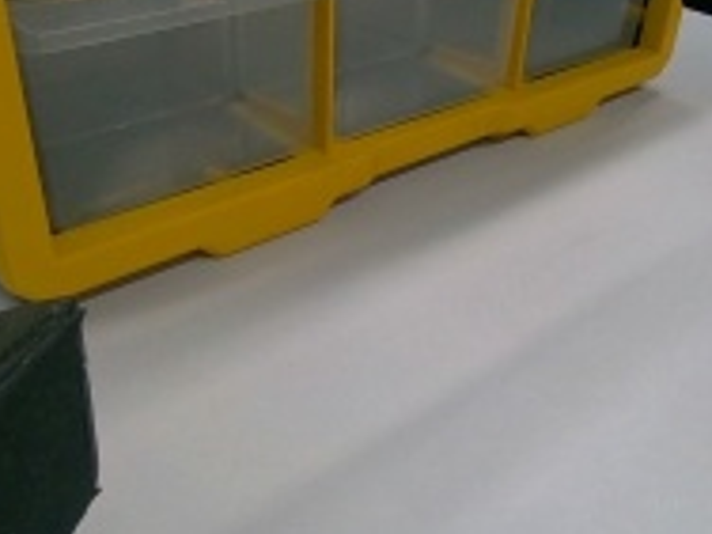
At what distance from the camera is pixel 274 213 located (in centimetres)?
32.5

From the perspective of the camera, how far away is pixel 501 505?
0.729 feet

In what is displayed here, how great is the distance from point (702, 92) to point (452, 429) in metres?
0.335

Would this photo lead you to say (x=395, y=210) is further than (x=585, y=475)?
Yes

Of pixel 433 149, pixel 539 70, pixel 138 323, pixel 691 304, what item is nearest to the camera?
pixel 138 323

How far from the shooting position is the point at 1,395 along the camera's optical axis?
3.10 inches

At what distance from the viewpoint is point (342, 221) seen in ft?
1.134

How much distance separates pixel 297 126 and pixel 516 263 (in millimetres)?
103

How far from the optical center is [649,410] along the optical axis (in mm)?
255

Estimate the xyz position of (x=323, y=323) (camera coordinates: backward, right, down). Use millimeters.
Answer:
(-287, -11, 20)

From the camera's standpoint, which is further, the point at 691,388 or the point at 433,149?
the point at 433,149

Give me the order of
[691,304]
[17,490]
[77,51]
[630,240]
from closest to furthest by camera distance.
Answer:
1. [17,490]
2. [77,51]
3. [691,304]
4. [630,240]

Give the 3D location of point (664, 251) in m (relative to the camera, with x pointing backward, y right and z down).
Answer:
(-0.334, 0.128, -0.006)

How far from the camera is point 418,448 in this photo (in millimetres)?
239

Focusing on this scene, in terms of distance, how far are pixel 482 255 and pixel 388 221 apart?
0.044 metres

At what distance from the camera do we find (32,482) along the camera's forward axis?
84mm

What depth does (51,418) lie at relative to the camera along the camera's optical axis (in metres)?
0.088

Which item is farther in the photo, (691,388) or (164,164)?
(164,164)

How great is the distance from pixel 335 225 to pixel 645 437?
6.00 inches

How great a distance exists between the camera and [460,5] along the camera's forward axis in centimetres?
36.6

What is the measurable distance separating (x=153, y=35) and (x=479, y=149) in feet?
0.609

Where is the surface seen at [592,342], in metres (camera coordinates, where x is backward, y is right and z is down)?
(-0.283, 0.083, 0.027)

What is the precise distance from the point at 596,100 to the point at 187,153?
0.243m
